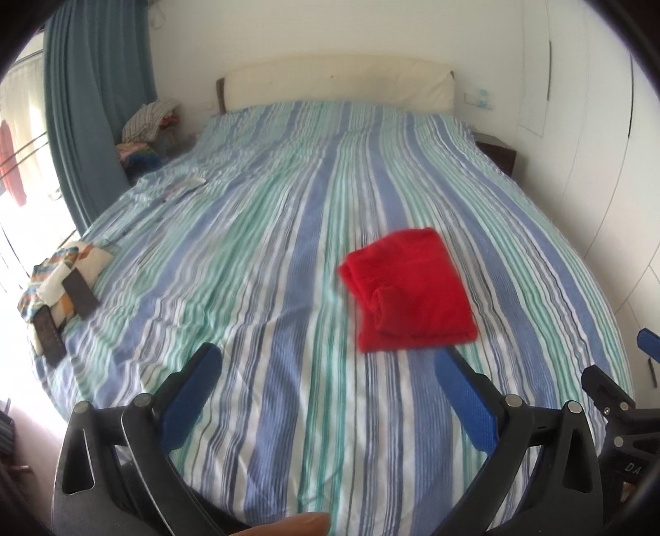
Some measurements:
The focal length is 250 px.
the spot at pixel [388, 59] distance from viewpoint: 1.166 metres.
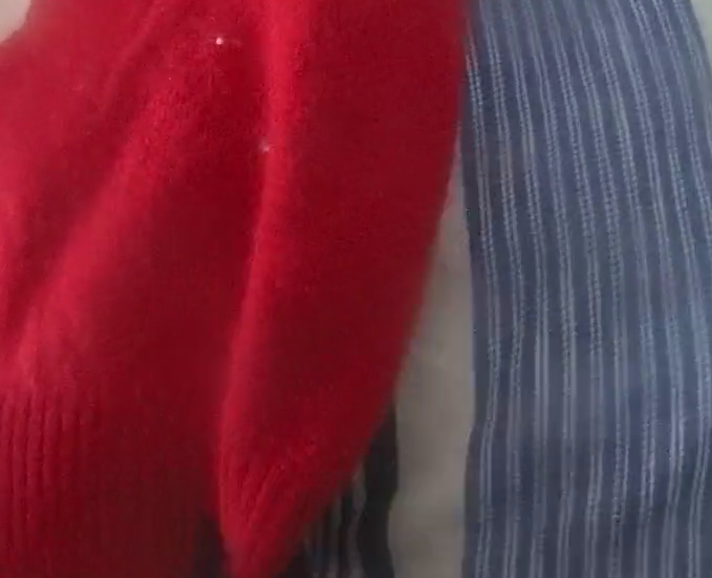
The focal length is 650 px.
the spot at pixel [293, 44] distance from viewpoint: 0.117 metres.
